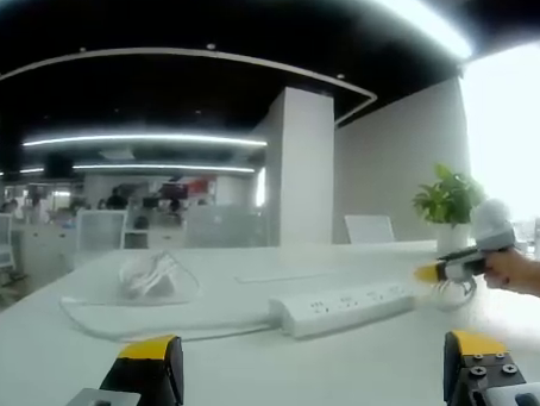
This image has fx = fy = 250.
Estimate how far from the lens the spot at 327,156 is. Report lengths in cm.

300.4 centimetres

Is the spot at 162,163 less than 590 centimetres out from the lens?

yes

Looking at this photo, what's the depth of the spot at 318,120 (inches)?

117.4 inches

